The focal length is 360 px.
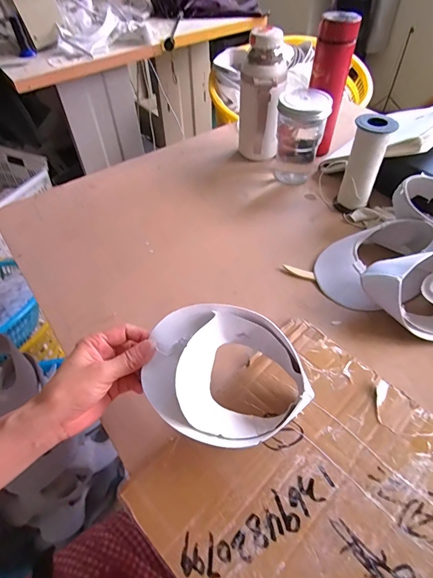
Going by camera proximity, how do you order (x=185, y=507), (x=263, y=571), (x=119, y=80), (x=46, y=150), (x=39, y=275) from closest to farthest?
(x=263, y=571)
(x=185, y=507)
(x=39, y=275)
(x=119, y=80)
(x=46, y=150)

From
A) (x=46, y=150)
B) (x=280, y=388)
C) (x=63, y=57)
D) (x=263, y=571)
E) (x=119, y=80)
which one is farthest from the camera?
(x=46, y=150)

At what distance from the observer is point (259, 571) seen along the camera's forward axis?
29.4cm

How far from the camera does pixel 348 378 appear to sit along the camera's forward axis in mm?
404

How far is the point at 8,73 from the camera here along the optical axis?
1175 millimetres

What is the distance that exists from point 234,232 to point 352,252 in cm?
17.7

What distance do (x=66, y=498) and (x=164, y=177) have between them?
0.661 meters

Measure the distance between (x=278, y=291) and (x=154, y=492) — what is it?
28.1 cm

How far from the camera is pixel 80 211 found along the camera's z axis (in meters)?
0.613

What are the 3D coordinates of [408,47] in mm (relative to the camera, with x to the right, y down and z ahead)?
(1144, -1440, 2139)

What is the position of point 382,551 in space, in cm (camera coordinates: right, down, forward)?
(14.0, 22.1, 30.3)

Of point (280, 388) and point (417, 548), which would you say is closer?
point (417, 548)

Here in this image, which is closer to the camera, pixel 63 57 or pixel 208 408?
pixel 208 408

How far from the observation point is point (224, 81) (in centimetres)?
127.4

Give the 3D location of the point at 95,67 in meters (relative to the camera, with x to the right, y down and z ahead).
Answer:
(-0.428, -0.784, 1.270)

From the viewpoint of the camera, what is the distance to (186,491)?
1.099ft

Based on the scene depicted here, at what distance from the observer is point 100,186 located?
0.657 metres

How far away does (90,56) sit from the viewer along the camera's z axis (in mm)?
1245

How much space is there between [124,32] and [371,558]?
62.64 inches

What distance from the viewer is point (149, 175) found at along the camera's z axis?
665 millimetres

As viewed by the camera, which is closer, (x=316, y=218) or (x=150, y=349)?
(x=150, y=349)

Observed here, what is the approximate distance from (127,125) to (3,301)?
1.070m

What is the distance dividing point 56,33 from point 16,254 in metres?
1.163
